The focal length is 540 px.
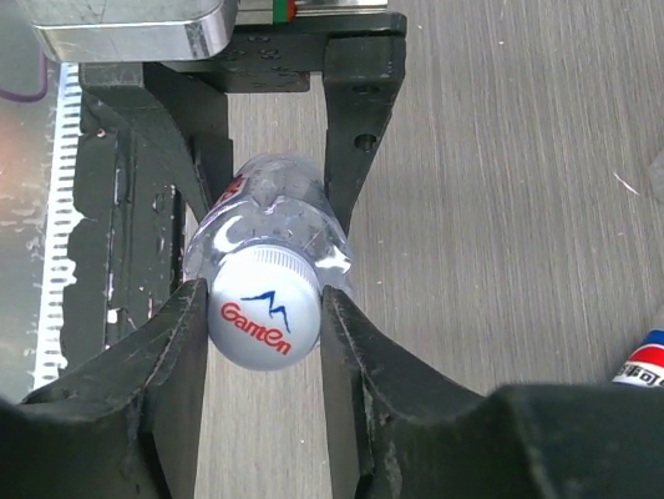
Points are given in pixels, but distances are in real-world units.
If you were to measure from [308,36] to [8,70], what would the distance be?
0.515 metres

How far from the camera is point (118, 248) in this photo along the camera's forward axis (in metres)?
0.480

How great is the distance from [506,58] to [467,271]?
0.194 metres

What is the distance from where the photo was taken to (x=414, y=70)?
1.614 feet

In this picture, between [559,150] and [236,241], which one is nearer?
[236,241]

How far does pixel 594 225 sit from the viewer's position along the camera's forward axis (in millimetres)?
458

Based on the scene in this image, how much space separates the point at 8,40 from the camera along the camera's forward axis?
0.530 m

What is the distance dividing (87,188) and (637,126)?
1.598ft

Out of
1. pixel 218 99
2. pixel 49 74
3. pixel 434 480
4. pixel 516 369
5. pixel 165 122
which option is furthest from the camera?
pixel 49 74

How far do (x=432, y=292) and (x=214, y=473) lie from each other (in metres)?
0.235

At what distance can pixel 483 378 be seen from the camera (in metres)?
0.443

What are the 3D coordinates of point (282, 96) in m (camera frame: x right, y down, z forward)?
(-0.047, -0.142, 0.496)

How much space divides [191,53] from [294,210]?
0.067m

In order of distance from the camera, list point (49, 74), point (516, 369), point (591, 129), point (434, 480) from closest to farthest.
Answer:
1. point (434, 480)
2. point (516, 369)
3. point (591, 129)
4. point (49, 74)

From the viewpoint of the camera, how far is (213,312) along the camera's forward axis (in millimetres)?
139

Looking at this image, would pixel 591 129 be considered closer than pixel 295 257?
No

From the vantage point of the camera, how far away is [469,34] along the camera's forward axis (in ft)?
1.623

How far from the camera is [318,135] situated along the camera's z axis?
19.18 inches

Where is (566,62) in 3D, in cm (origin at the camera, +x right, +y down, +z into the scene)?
(20.1, -16.2, 48.3)

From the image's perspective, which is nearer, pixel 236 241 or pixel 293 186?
pixel 236 241

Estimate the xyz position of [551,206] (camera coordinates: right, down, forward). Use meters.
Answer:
(0.179, -0.036, 0.463)

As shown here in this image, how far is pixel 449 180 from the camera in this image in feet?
1.551

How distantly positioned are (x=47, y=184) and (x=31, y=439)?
524 mm
